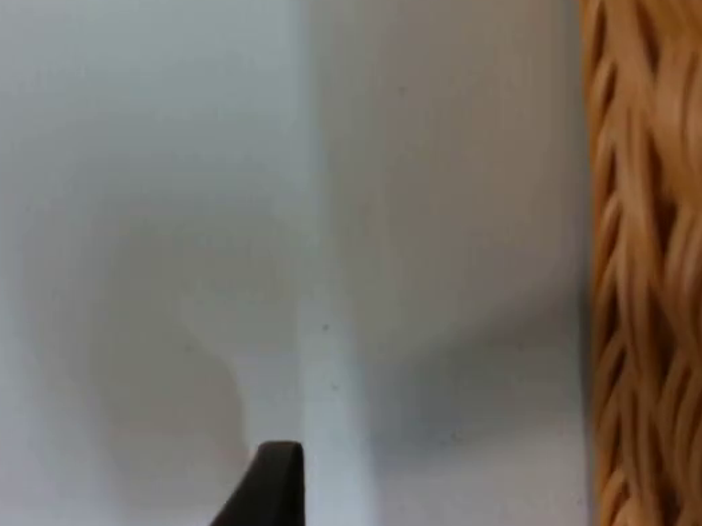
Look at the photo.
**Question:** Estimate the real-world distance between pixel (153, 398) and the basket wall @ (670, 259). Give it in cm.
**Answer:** 7.4 cm

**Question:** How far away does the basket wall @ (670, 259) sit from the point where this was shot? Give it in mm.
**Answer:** 109 mm

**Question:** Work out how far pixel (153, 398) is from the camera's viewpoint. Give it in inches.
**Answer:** 4.7 in

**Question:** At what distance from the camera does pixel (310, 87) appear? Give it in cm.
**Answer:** 12.1 cm

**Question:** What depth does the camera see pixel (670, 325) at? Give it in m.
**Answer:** 0.112 m

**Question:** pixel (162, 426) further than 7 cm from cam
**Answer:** yes

